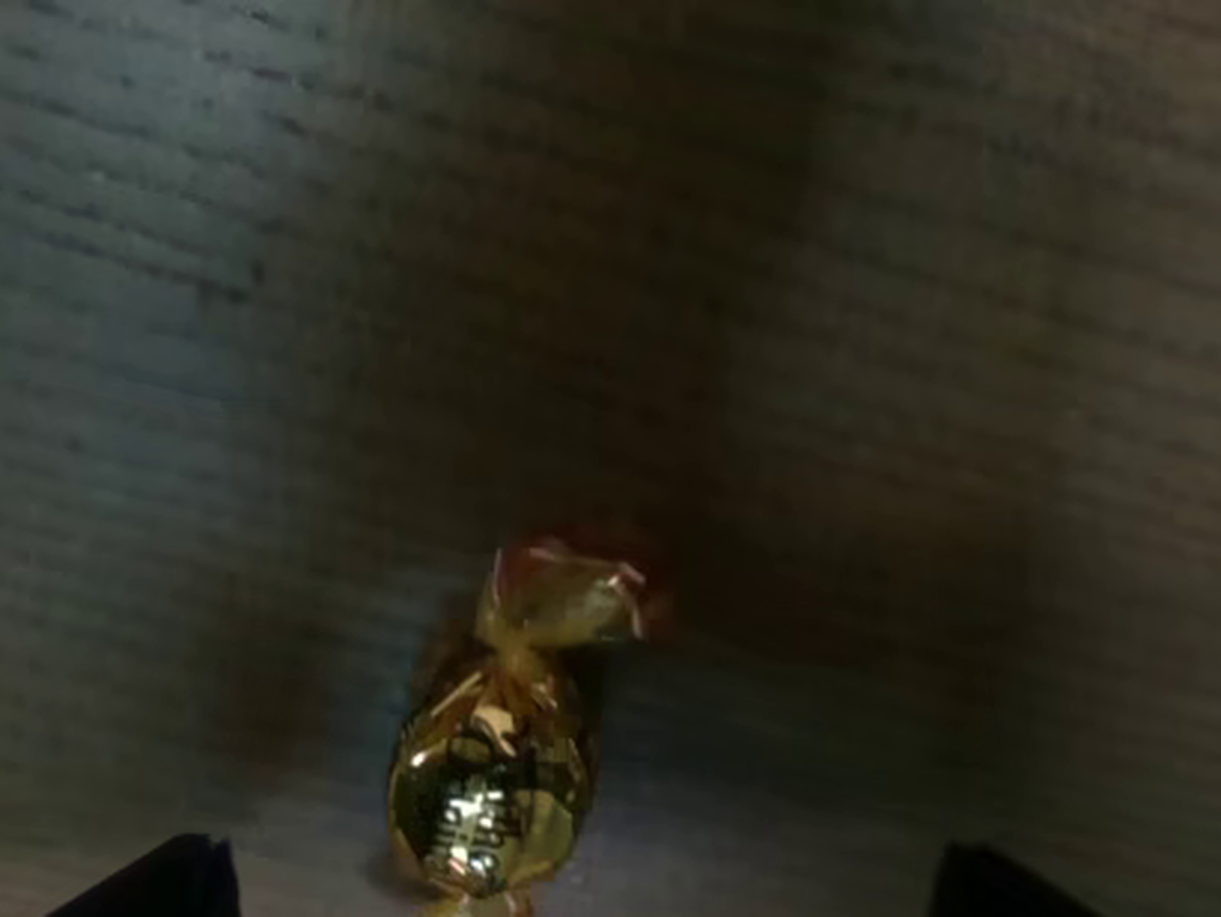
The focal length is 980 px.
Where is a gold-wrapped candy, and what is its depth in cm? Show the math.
Pixel: (492, 769)
Endpoints: (405, 721), (590, 786)
Size in the image = sqrt((590 - 405)**2 + (786 - 721)**2) = 196 px
Actual size ~ 1.9 cm
Distance = focal length * actual size / size in the image = 980 * 1.9 / 196 = 9.5 cm
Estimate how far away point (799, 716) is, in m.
0.10
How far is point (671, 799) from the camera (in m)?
0.11
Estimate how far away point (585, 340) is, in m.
0.09
